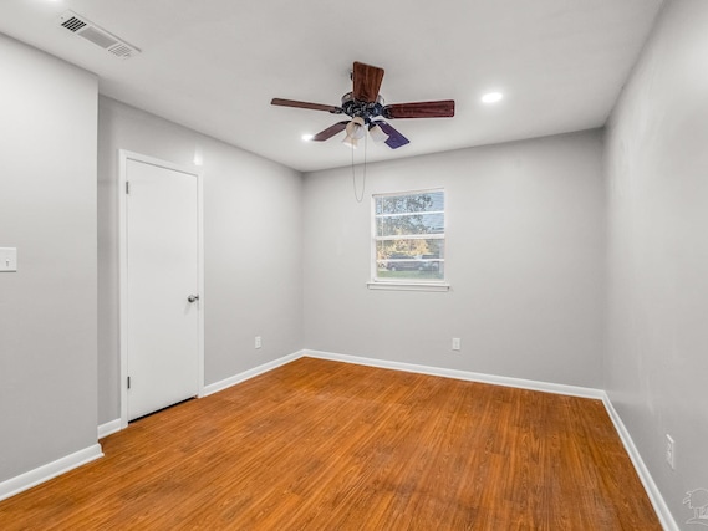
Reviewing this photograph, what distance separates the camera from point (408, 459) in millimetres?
2363

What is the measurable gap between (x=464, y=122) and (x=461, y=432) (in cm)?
272

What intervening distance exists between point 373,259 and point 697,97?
11.2ft

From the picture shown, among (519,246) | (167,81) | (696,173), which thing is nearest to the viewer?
(696,173)

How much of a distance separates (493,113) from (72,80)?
3.19 meters

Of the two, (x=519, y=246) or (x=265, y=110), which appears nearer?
(x=265, y=110)

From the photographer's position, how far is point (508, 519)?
5.90ft

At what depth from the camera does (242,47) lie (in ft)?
6.87

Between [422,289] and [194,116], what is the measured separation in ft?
9.90

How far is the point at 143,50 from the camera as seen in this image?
2.12m

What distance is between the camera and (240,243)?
3.97 m

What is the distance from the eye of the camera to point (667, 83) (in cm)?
171

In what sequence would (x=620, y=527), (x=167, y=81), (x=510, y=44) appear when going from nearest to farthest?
(x=620, y=527), (x=510, y=44), (x=167, y=81)

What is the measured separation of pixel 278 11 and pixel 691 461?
287 cm

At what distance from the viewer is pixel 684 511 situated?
5.03 ft

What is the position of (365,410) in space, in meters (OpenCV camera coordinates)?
(0.10, 1.34, 3.14)

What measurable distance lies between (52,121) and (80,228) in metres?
0.68

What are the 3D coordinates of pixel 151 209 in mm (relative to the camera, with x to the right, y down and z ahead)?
(-1786, -494, 3018)

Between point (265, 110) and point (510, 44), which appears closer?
point (510, 44)

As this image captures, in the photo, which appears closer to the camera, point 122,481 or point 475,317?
point 122,481

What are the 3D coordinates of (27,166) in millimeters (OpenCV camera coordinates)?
(-1969, -602, 2071)

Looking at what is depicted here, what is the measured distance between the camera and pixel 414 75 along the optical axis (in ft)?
7.83

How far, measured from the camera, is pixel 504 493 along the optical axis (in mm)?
2008
